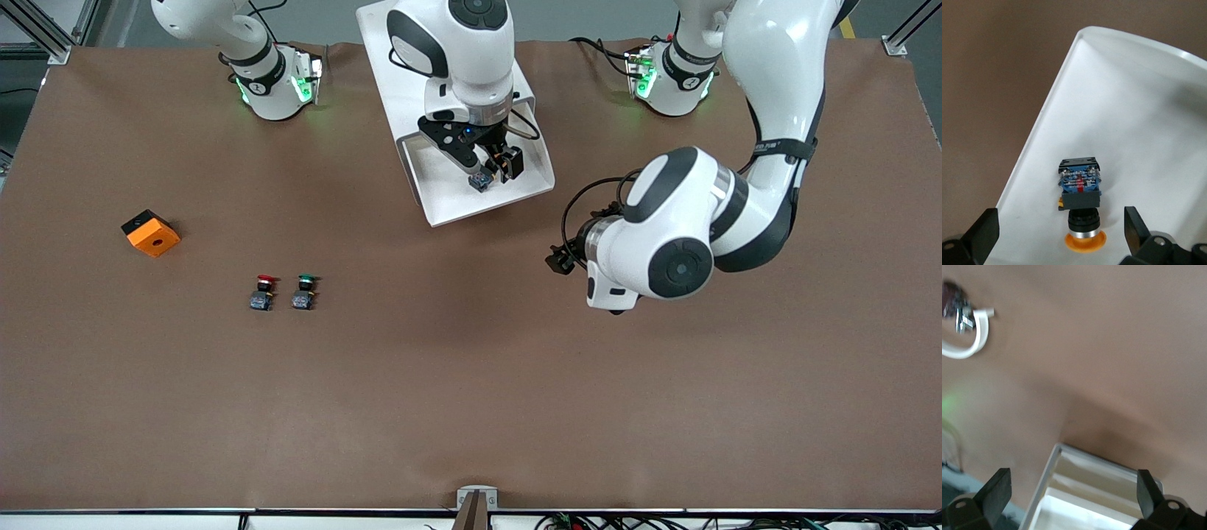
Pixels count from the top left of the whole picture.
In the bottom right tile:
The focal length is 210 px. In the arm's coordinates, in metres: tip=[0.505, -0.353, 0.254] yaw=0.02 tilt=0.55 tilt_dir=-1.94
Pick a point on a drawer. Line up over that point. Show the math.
Drawer: at (1091, 458)
Where the gripper would land: (1113, 354)
Offset right in the picture ≈ -0.040 m
Offset up in the picture ≈ -0.271 m
Picture right, in the arm's axes = (cos(yaw), sin(yaw)) = (cos(0.02), sin(0.02)) = (1.000, 0.020)
Picture up, in the arm's axes = (-sin(yaw), cos(yaw)) = (-0.020, 1.000)
Move = offset right * picture right + offset up * picture up = -0.040 * (1.000, 0.020) + (-0.271) * (-0.020, 1.000) = (-0.035, -0.272) m
New position = tip + move = (0.505, -0.353) + (-0.035, -0.272) = (0.470, -0.625) m
Length of the move = sqrt((-0.035)^2 + (-0.272)^2) = 0.274 m
Lined up to begin with (within 0.02 m)? 0.274 >= 0.02, so no
